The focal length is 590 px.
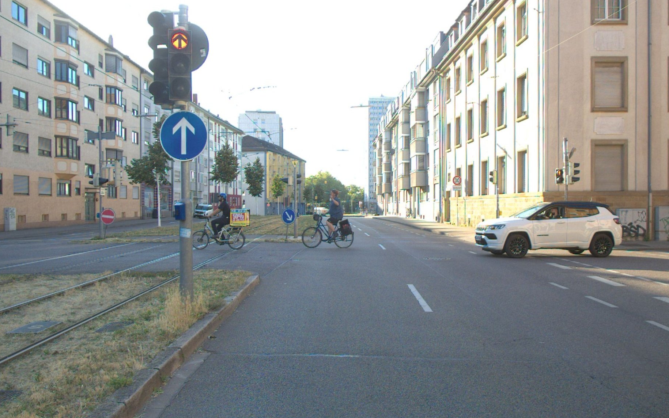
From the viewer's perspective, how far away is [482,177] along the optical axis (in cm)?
3502

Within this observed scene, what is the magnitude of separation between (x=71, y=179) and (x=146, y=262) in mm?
35768

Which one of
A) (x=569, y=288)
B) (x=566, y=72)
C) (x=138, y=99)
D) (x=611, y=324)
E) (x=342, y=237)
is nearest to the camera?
(x=611, y=324)

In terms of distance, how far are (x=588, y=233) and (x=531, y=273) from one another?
5413 millimetres

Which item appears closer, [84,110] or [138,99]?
[84,110]

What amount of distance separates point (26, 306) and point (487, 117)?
28961 millimetres

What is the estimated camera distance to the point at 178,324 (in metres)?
6.77

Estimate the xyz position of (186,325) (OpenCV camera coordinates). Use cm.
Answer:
(-169, 127, 678)

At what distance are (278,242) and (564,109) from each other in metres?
13.2

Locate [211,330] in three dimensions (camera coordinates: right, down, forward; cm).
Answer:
(-146, 137, 701)

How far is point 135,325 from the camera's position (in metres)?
6.96

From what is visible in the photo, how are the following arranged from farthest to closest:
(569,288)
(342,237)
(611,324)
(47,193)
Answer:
(47,193) → (342,237) → (569,288) → (611,324)

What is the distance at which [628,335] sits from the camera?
722 cm

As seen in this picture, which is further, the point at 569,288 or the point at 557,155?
the point at 557,155

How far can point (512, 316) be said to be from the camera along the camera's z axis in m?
8.22

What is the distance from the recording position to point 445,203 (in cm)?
4520

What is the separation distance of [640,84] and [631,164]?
328cm

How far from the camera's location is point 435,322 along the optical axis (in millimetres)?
7794

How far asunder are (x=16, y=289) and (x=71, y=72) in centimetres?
4018

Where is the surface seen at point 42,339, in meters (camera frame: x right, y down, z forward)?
(-3.21, 1.37, 6.53)

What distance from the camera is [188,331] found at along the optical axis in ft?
21.3

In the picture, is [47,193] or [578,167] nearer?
[578,167]

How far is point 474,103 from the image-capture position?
36.5 meters
